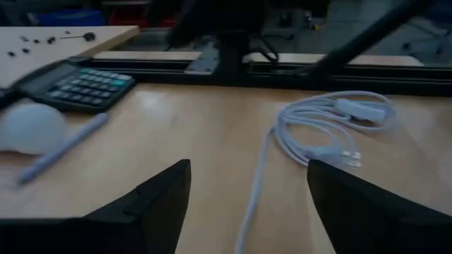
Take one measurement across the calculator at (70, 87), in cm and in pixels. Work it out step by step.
Actual span ≈ 15.6 cm
Edge pixels: (25, 76), (120, 99)
Span in the image = √((120 - 25)² + (99 - 76)²) = 98 px
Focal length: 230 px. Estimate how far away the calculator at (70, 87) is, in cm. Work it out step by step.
Distance = focal length · actual span / span in the image = 230 · 15.6 / 98 = 36.6 cm
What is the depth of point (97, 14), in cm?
259.8
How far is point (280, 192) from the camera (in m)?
0.21
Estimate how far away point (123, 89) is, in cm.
38.6
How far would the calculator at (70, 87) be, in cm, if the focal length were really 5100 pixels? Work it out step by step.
Distance = focal length · actual span / span in the image = 5100 · 15.6 / 98 = 811.8 cm
